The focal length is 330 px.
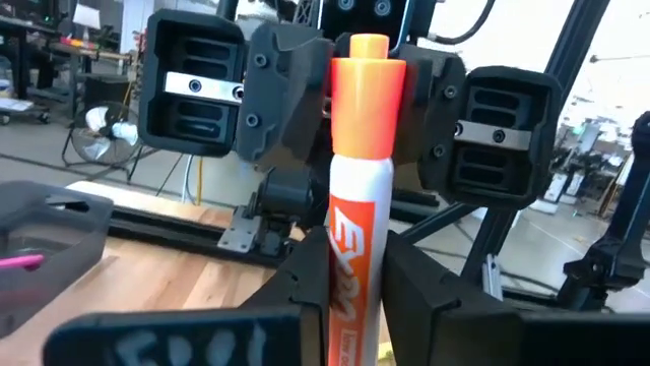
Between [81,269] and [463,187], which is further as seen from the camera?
[81,269]

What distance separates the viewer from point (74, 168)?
2.52 metres

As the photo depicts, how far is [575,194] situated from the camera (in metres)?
4.23

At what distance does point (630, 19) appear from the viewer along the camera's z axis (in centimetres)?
358.0

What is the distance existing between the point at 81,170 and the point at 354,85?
10.169ft

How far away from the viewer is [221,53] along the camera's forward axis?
5.96 inches

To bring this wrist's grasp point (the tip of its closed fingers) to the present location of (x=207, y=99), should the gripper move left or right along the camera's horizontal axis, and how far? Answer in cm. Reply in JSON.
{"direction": "left", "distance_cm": 6.5}

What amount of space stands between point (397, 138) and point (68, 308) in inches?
17.26

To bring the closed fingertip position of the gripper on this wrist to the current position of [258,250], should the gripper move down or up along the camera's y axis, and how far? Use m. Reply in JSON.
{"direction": "down", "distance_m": 0.087}

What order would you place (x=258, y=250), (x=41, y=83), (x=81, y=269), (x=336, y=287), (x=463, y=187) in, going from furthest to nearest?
(x=41, y=83), (x=258, y=250), (x=81, y=269), (x=463, y=187), (x=336, y=287)

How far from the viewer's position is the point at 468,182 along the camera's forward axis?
155 millimetres

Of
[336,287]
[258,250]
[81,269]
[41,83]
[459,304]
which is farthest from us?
[41,83]

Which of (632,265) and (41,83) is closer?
(632,265)

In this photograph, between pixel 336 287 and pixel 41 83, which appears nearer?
pixel 336 287

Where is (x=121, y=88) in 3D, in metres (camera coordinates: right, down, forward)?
(-2.060, -0.967, 3.253)

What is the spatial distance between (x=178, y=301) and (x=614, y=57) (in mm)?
5059

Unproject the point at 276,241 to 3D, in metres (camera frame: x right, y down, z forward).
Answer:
(-0.083, 0.091, 0.538)

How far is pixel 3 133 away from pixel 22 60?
0.86 m

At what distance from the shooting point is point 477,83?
0.503ft

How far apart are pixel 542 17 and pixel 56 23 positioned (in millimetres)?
4738

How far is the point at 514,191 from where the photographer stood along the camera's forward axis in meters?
0.15

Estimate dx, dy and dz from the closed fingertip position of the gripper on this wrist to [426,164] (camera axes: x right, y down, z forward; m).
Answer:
(0.031, -0.028, 0.028)

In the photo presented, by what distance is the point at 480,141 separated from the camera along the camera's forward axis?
0.487 ft

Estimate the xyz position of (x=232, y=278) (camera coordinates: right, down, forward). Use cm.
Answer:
(-14.2, 13.7, 48.7)

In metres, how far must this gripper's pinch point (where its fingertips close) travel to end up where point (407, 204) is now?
0.79

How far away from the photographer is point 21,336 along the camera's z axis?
31.9cm

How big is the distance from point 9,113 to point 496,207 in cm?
412.9
